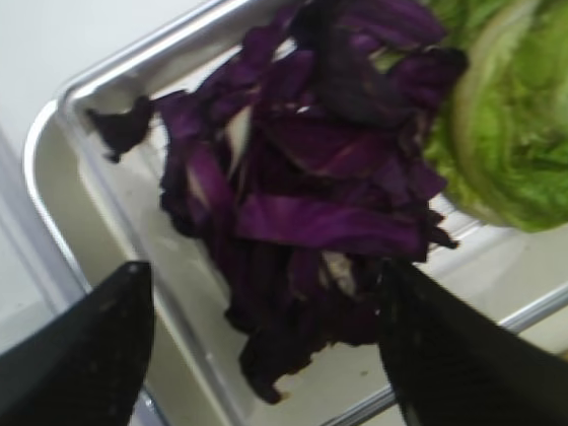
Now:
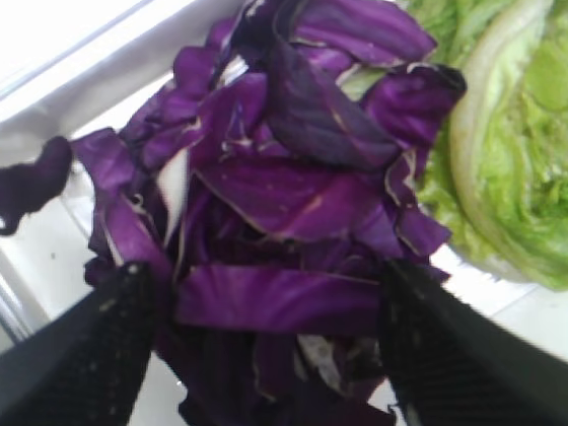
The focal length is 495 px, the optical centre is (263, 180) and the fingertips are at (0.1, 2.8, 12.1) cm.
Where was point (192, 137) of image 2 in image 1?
[252, 98]
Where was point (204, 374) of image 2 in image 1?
[250, 280]
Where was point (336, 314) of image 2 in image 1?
[356, 237]
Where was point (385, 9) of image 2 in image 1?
[410, 4]
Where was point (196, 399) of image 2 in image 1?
[240, 301]
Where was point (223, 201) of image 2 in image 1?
[276, 146]
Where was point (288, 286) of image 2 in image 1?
[321, 213]
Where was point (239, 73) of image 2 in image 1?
[292, 50]
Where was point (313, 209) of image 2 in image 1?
[344, 155]
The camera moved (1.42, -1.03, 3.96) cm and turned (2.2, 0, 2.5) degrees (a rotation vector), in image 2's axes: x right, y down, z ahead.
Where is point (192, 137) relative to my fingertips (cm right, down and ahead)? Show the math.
In image 1: (252, 98)
Lens distortion: small
Without the rotation = (252, 98) rotated by (-2.2, 0, -2.5) degrees = (249, 118)
Shift in x = 249 - 192 = 57 px
Pixels from centre = 249 - 263 = -14 px
Depth = (focal length * move right - pixels from centre * move ahead) / shift = (495 * 1.42 - (-14) * 3.96) / 57 = (702.9 - (-55.44)) / 57 = 758.34 / 57 = 13.3 cm
Right of the camera = (x - centre x) * depth / focal length = (192 - 263) * 13.3 / 495 = -1.9 cm
Down from the camera = (y - centre y) * depth / focal length = (137 - 180) * 13.3 / 495 = -1.2 cm
Offset = (right, down, depth) - fingertips = (-1.9, -1.2, 13.3) - (0.1, 2.8, 12.1) = (-2.0, -4.0, 1.2) cm
Is that point where the fingertips would close? no
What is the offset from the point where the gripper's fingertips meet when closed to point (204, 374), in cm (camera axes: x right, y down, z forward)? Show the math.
In image 1: (250, 280)
Lens distortion: small
Without the rotation = (250, 280) rotated by (-2.2, 0, -2.5) degrees = (255, 300)
Shift in y = 300 - 374 = -74 px
Pixels from centre = 300 - 180 = 120 px
Depth = (focal length * move down - pixels from centre * move ahead) / shift = (495 * (-1.03) - 120 * 3.96) / (-74) = (-509.85 - 475.2) / (-74) = -985.05 / (-74) = 13.3 cm
Right of the camera = (x - centre x) * depth / focal length = (204 - 263) * 13.3 / 495 = -1.6 cm
Down from the camera = (y - centre y) * depth / focal length = (374 - 180) * 13.3 / 495 = 5.2 cm
Offset = (right, down, depth) - fingertips = (-1.6, 5.2, 13.3) - (0.1, 2.8, 12.1) = (-1.7, 2.4, 1.2) cm
Is that point where the fingertips would close? no
